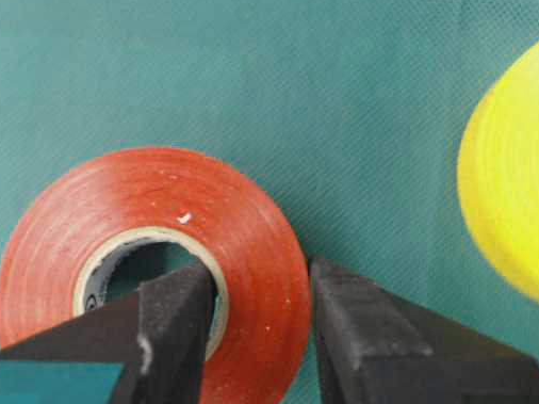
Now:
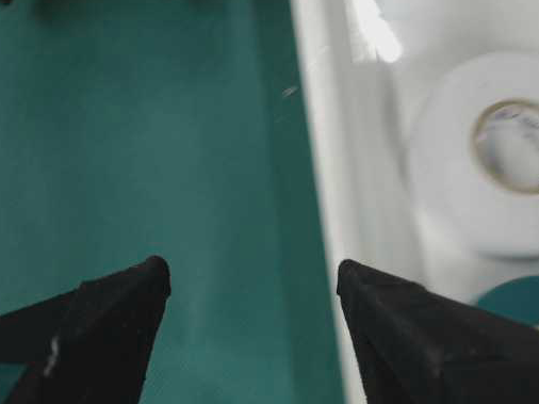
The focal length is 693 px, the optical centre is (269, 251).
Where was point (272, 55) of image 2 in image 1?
out of view
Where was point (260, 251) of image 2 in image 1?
out of view
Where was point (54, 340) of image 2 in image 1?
on the gripper
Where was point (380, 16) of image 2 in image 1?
out of view
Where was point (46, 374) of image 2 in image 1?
on the gripper
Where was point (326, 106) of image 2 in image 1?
out of view
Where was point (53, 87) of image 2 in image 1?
out of view
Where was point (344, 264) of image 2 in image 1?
on the gripper
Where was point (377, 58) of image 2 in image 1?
out of view
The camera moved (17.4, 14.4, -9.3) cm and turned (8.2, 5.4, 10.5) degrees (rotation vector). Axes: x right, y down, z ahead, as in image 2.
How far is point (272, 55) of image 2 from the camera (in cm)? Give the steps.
In image 1: out of view, so can't triangulate
Depth by eye ≈ 27.3 cm
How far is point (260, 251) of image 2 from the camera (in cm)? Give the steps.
In image 1: out of view, so can't triangulate
Depth by eye ≈ 25.4 cm
